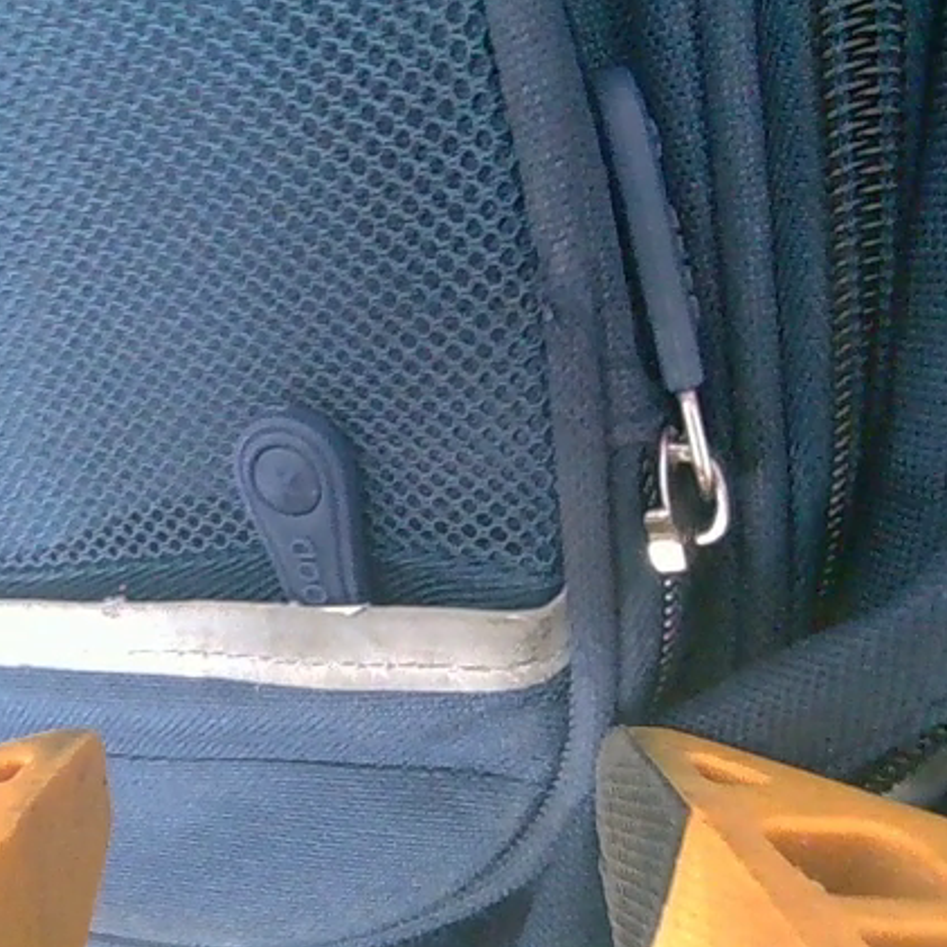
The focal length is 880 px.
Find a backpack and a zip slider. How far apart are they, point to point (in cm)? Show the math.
Backpack: at (345, 363), depth ≈ 8.3 cm
Zip slider: at (635, 151), depth ≈ 7.3 cm
Offset across the image ≈ 3.0 cm
Depth offset = 8.3 - 7.3 = 1.0 cm
Total distance = √(offset across the image² + depth offset²) = √(3.0² + 1.0²) = 3.2 cm
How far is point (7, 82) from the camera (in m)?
0.084
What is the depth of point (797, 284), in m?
0.079
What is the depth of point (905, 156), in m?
0.076
